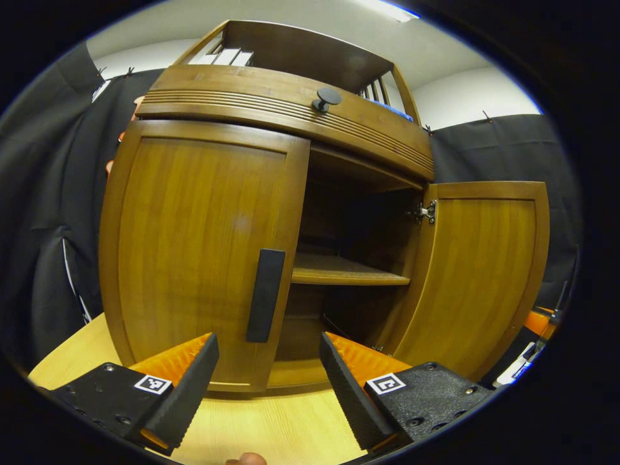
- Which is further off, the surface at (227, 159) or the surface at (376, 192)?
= surface at (376, 192)
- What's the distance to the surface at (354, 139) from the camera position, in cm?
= 30.3
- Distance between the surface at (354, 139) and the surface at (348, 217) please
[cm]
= 40.9
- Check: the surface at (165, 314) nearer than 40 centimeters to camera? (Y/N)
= Y
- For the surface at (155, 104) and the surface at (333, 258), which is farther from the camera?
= surface at (333, 258)
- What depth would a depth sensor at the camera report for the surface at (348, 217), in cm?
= 69.1
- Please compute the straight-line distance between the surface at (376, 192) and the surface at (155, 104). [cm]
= 55.0
